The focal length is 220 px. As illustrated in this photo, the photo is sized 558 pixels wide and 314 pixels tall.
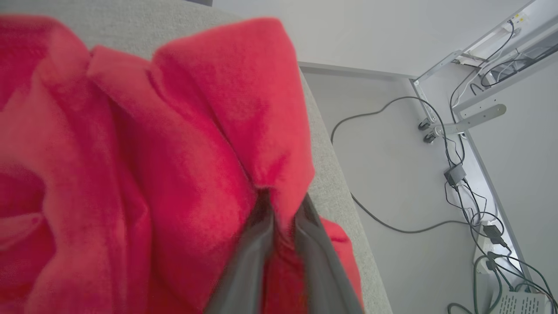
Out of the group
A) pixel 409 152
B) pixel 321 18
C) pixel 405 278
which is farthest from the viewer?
pixel 409 152

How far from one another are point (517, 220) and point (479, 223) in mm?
157

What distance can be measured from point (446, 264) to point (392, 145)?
0.45 meters

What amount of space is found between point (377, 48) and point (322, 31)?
246mm

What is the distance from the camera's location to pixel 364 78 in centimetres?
88.7

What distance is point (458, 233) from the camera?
0.80m

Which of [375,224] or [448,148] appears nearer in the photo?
[375,224]

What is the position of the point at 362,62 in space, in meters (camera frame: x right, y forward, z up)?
(0.288, 0.725, 0.316)

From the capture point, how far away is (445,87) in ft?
3.72

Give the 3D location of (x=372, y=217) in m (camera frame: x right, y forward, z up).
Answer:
(0.299, 0.678, -0.197)

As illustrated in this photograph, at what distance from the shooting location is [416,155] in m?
0.86

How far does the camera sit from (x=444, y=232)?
0.77 meters

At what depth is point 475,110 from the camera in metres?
0.87

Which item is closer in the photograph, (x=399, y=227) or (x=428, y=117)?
(x=399, y=227)

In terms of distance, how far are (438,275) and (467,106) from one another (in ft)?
2.28

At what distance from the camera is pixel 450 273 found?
69.2 cm

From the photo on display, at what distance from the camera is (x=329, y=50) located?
627mm

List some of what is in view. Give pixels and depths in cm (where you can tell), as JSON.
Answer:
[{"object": "garment", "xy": [175, 131]}, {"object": "metal frame leg", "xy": [471, 117], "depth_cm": 87.1}]
